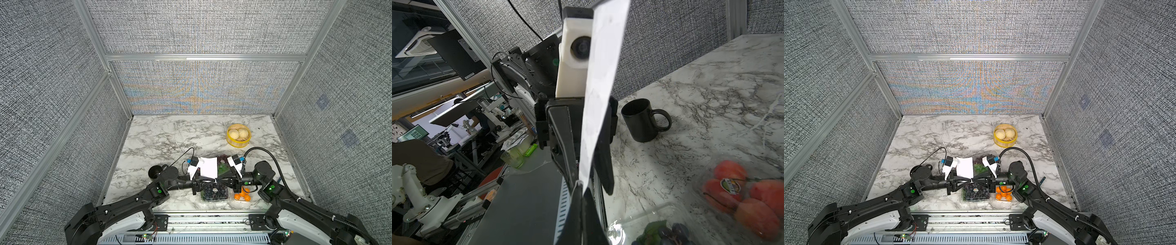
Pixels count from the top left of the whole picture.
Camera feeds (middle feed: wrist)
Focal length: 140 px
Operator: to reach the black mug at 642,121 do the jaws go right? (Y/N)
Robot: Y.
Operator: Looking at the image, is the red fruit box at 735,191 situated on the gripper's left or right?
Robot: Right, no doubt.
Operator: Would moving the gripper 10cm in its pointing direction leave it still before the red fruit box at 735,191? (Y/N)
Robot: N.
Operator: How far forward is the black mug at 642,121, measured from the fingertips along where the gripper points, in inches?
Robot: 11.2in in the pointing direction.
